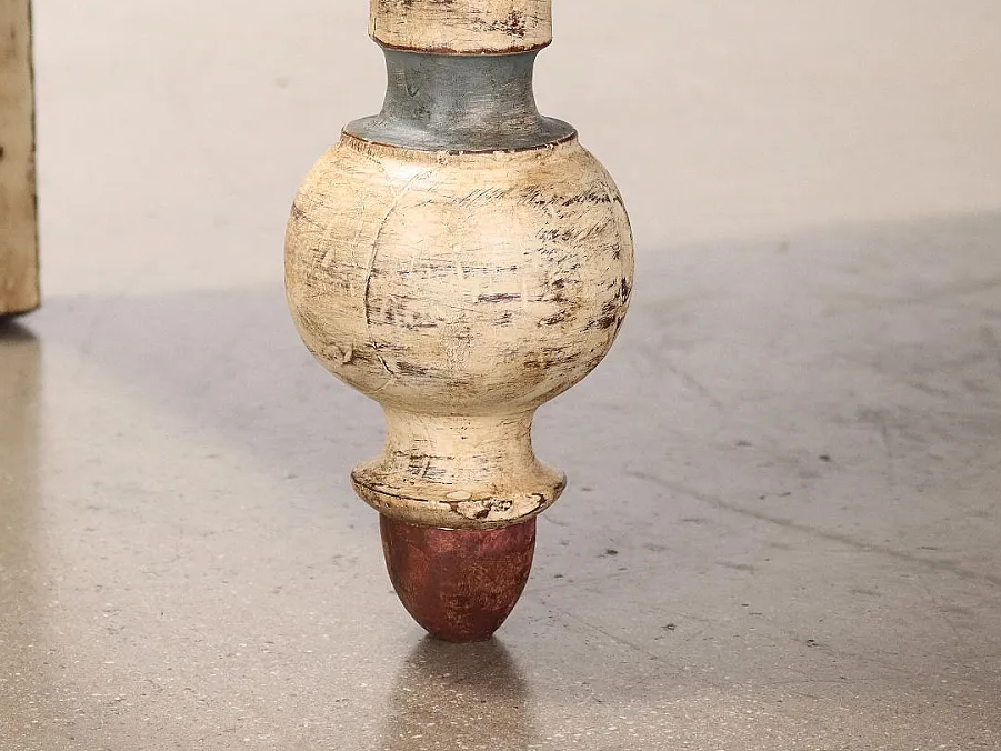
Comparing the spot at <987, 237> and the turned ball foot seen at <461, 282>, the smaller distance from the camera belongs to the turned ball foot seen at <461, 282>.
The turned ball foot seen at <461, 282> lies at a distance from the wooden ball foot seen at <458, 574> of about 11 centimeters.
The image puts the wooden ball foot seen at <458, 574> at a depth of 105 centimeters.
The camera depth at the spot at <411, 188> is 100 centimeters.
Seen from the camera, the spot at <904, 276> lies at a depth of 145 centimeters.
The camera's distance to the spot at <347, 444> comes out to 125 centimeters.
